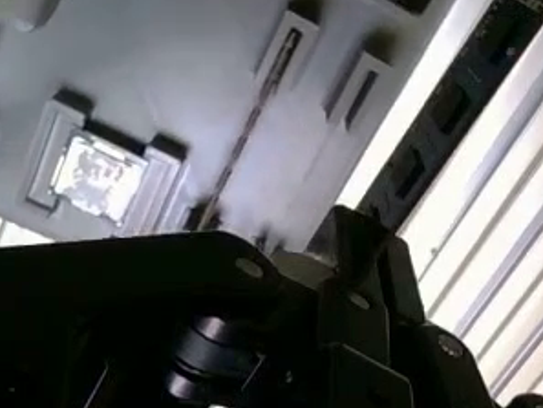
(1) Find the true width of the square silver processor chip. Report lengths in millimeters.
Solution: approx. 37 mm
(2) Depth to the square silver processor chip, please. Report lengths in millimeters.
Solution: approx. 333 mm
